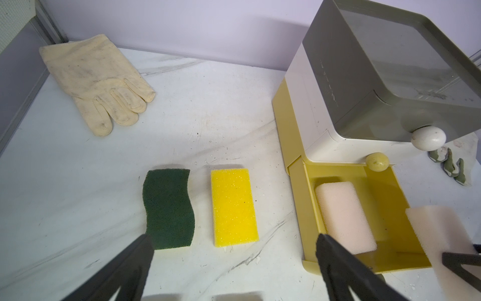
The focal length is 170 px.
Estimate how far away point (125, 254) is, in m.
0.076
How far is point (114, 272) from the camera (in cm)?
6.7
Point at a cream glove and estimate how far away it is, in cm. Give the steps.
Pixel: (96, 78)
Opposite edges: (71, 97), (126, 58)
Apparent size = √((126 − 71)² + (97 − 58)²) = 67 px
Actual size ≈ 13.6 cm
Depth = focal length × actual size ÷ apparent size = 170 × 13.6 ÷ 67 = 34.5 cm
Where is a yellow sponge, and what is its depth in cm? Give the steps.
Pixel: (234, 206)
Opposite edges: (212, 209), (253, 203)
Apparent size = √((253 − 212)² + (209 − 203)²) = 41 px
Actual size ≈ 6.9 cm
Depth = focal length × actual size ÷ apparent size = 170 × 6.9 ÷ 41 = 28.6 cm
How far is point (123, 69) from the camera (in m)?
0.375
